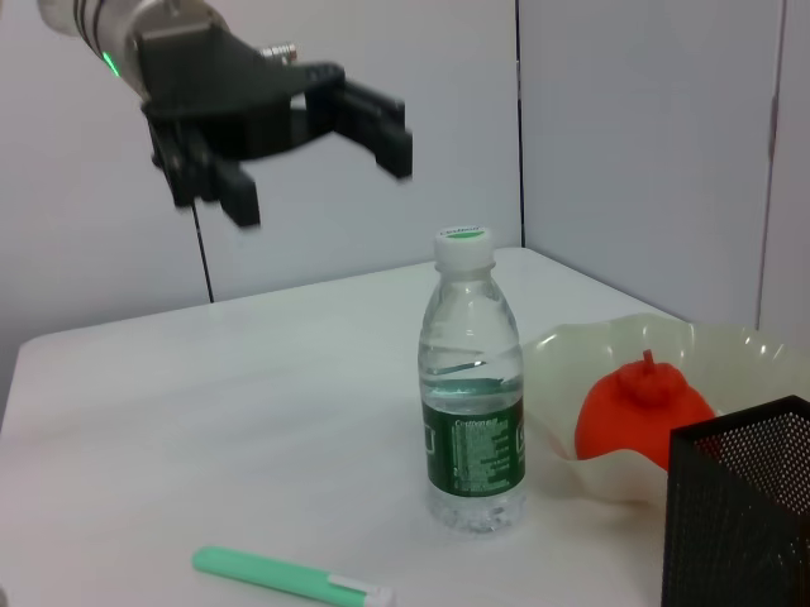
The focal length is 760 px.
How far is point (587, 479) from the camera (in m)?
0.447
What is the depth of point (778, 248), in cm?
60.4
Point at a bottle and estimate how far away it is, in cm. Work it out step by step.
Location: (471, 393)
Opposite edges: (466, 227), (475, 530)
Size in the image = sqrt((475 - 466)**2 + (530 - 227)**2) = 303 px
Physical size ~ 17.6 cm
Distance = focal length * physical size / size in the image = 760 * 17.6 / 303 = 44.1 cm
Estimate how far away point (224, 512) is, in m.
0.491
